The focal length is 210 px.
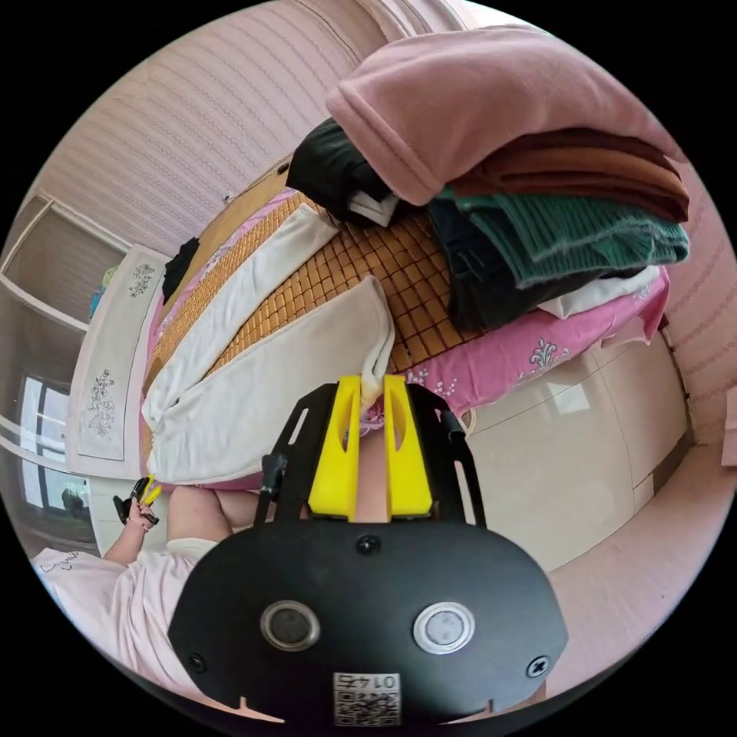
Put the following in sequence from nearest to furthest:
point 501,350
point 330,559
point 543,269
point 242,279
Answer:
point 330,559
point 543,269
point 501,350
point 242,279

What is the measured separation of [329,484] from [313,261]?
397 millimetres

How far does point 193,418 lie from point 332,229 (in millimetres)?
515

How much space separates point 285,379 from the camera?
11.81 inches

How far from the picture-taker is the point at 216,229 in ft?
2.844

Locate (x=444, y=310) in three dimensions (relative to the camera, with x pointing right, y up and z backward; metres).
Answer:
(0.087, 0.077, -0.237)

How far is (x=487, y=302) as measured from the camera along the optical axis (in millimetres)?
186

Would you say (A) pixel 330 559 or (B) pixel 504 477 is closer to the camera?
(A) pixel 330 559

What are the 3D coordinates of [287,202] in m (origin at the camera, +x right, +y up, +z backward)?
(-0.265, 0.557, -0.530)

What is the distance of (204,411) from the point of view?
38.3 centimetres

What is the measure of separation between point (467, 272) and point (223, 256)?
0.846 metres

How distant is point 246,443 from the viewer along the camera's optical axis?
1.023 ft

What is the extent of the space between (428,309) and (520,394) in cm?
53.2

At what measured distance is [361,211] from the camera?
0.298 metres

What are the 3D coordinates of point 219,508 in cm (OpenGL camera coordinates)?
(-39.9, -35.1, -42.1)

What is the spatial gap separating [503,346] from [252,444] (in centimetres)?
37.7

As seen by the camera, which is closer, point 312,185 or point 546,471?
point 312,185

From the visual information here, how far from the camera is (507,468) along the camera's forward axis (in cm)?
54.2

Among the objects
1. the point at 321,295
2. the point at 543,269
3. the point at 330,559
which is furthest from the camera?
the point at 321,295

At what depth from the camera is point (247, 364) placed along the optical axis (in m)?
0.345

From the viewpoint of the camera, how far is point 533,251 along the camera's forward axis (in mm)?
105

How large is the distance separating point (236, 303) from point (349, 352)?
1.216 feet

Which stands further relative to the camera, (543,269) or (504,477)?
(504,477)
